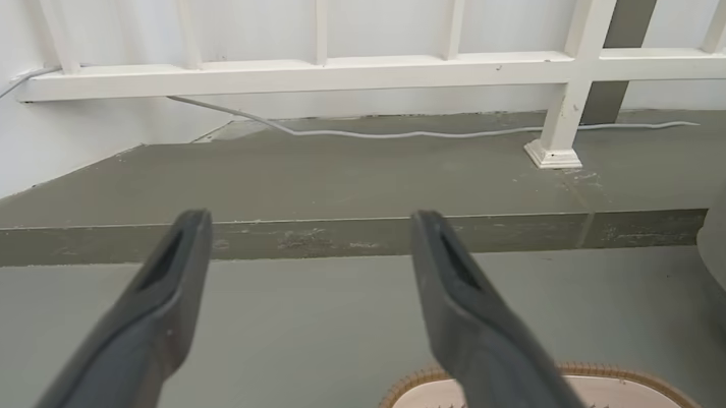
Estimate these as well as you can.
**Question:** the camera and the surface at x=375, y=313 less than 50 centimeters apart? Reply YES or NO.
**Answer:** NO.

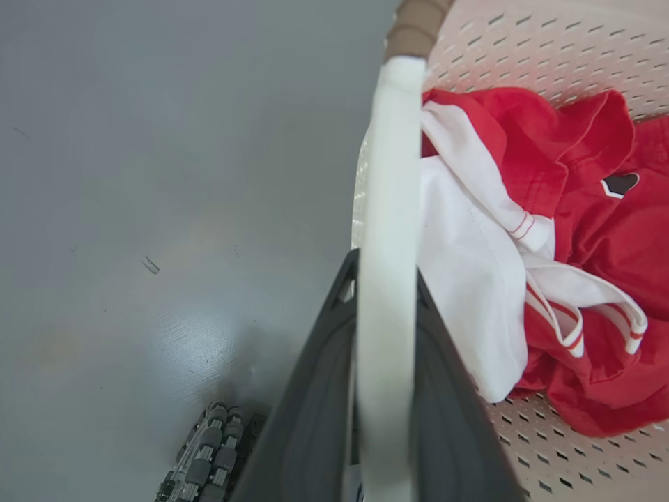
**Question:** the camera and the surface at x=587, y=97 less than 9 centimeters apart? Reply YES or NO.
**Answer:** NO.

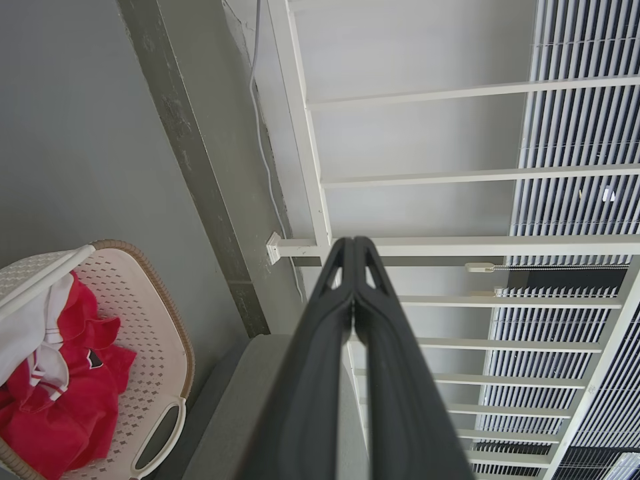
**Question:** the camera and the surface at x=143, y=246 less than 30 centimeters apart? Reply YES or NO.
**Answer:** NO.

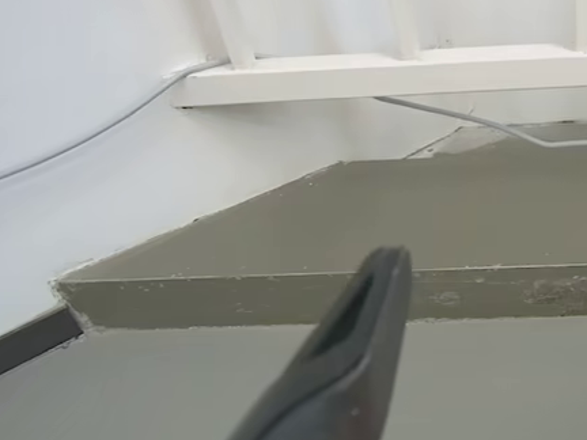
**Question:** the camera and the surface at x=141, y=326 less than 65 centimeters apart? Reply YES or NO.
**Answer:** NO.

